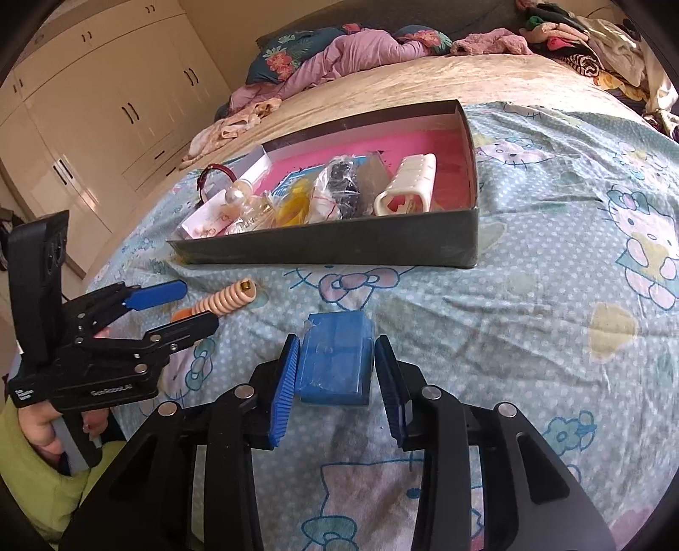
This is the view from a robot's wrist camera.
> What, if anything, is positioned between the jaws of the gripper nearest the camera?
A small blue block-like object.
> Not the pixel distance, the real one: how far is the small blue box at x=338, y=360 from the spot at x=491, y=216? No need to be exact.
13 cm.
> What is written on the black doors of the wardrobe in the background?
The wardrobe doors are cream, with no visible writing.
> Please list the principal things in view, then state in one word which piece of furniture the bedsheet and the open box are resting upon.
Bed
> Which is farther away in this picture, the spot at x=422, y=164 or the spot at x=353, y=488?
The spot at x=422, y=164.
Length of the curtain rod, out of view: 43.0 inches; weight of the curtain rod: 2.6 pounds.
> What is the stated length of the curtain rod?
43.0 inches
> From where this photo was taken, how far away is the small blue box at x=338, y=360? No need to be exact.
11 cm.
